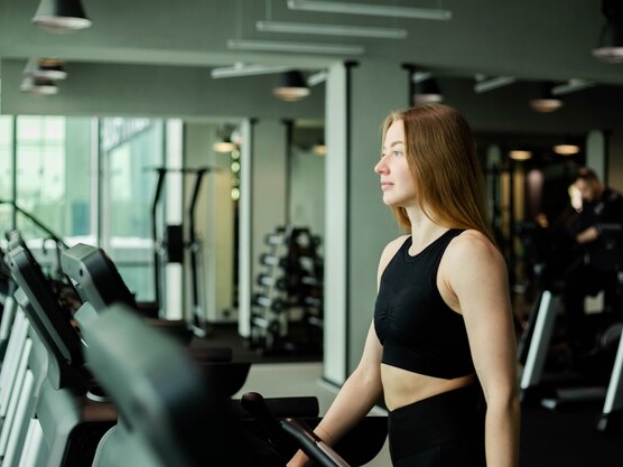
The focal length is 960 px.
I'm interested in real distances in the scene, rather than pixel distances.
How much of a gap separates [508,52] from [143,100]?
14.0 feet

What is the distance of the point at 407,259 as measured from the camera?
1.83 metres

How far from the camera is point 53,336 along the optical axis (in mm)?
1976

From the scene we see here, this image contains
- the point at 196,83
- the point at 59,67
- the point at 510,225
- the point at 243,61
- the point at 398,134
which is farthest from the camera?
the point at 510,225

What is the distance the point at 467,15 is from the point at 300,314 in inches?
249

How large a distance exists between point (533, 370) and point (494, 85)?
15.0 feet

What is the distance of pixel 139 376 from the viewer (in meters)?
0.59

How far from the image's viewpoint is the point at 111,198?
41.2ft

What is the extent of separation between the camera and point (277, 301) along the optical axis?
9990 mm

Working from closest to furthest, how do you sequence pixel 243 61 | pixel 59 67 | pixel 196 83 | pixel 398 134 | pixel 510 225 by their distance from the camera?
pixel 398 134 → pixel 243 61 → pixel 59 67 → pixel 196 83 → pixel 510 225

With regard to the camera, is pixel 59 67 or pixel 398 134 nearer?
pixel 398 134

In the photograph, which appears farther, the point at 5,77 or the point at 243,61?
the point at 5,77

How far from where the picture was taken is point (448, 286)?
1.71 m

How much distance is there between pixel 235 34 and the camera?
697cm

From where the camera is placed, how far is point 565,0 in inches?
301

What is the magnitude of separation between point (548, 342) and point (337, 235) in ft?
5.79

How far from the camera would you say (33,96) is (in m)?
9.97

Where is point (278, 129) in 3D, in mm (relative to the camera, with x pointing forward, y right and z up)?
(11147, -384, 1211)

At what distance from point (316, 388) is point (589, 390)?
2.05 meters

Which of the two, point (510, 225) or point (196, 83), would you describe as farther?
point (510, 225)

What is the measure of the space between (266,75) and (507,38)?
3.74 meters

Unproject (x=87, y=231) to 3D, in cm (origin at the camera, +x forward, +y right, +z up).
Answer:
(1246, -290, 3)

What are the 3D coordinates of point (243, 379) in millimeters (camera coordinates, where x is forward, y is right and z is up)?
(3424, -242, -519)
